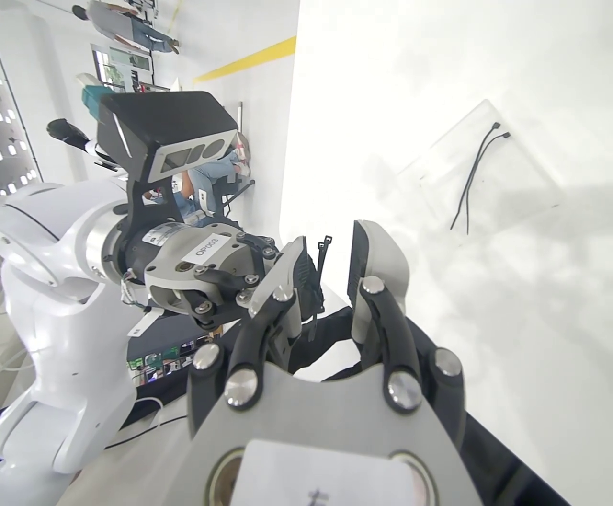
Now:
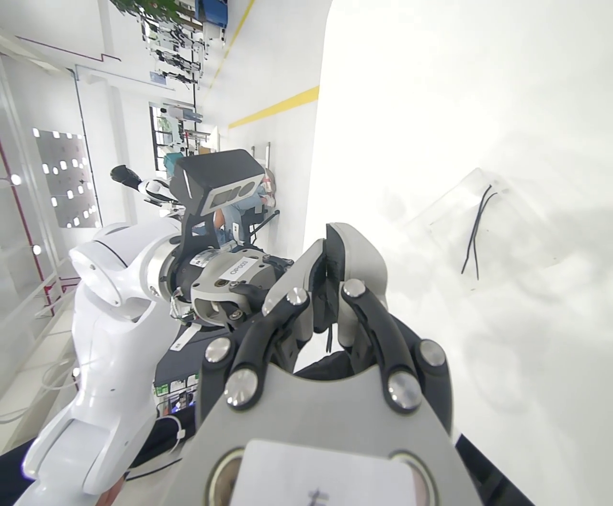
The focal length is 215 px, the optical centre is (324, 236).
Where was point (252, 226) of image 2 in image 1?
[225, 197]
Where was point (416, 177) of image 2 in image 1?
[409, 123]
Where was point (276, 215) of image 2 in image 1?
[251, 185]
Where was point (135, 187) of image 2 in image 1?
[81, 146]
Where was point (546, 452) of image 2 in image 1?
[520, 399]
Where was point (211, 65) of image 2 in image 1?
[168, 3]
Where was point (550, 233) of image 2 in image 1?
[551, 179]
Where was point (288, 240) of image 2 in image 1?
[265, 213]
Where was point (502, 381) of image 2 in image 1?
[481, 334]
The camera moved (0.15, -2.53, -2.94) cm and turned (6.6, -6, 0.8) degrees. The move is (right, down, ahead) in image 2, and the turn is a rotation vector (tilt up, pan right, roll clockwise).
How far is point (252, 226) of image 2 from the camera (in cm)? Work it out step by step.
In image 1: (225, 197)
Lens distortion: small
Corrected for the turn = (225, 197) rotated by (-6.6, 6, -0.8) degrees = (252, 224)
Parallax in y = 224 - 226 = -2 px, too small to triangulate
Depth ≈ 253.5 cm
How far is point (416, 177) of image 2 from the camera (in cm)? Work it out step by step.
In image 1: (409, 123)
Lens distortion: small
Corrected for the turn = (409, 123) rotated by (-6.6, 6, -0.8) degrees = (429, 147)
Parallax in y = 147 - 177 = -30 px
Pixels from centre = 147 - 236 = -89 px
Depth = (focal length × move down - pixels from centre × move ahead) / parallax = (215 × (-2.53) - (-89) × (-2.94)) / (-30) = (-543.95 - 261.66) / (-30) = -805.61 / (-30) = 26.9 cm
